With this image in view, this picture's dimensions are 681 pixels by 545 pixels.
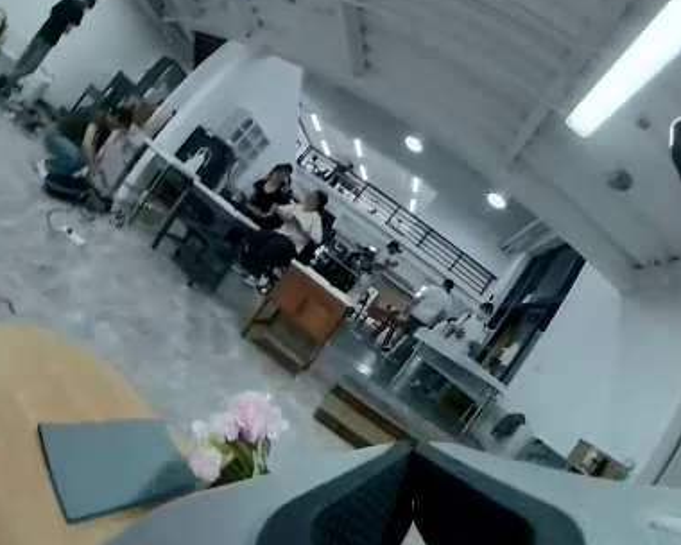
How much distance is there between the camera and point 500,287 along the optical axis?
189.10 inches

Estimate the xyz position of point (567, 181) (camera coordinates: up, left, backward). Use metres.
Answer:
(0.973, -2.117, -2.003)

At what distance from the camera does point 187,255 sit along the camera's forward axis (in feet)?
9.55

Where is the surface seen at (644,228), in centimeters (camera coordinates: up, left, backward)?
(53.5, -271.6, -151.8)

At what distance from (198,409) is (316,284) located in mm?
1290

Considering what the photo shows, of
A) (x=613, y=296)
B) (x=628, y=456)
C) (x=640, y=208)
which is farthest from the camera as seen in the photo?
(x=613, y=296)

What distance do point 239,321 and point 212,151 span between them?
234.0 centimetres

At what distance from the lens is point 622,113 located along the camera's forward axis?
111.0 cm

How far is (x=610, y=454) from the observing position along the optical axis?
1.08 metres

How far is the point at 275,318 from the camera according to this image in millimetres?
2634

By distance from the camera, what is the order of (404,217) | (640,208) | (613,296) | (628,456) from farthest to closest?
1. (404,217)
2. (613,296)
3. (640,208)
4. (628,456)

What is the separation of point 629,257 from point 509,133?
189.8 cm

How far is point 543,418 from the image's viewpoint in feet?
6.79

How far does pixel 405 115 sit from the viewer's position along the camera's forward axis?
2834mm

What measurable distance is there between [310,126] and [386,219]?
2805 millimetres

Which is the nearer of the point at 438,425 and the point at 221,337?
the point at 221,337

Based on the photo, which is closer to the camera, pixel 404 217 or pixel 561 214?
pixel 561 214

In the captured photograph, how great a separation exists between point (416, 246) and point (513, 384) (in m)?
3.27

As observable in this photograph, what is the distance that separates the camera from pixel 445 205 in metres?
5.12

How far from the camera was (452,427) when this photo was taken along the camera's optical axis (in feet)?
8.66

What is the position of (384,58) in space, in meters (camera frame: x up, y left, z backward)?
(2.318, -0.345, -2.558)

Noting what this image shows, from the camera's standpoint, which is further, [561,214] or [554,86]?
[561,214]

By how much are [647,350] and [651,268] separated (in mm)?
1002
